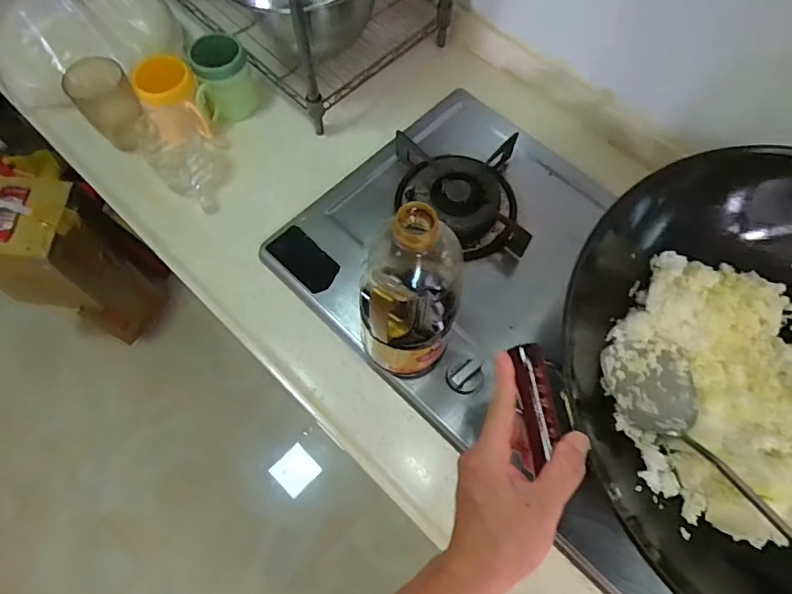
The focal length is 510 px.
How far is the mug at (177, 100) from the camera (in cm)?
75.4
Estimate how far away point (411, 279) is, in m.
0.463
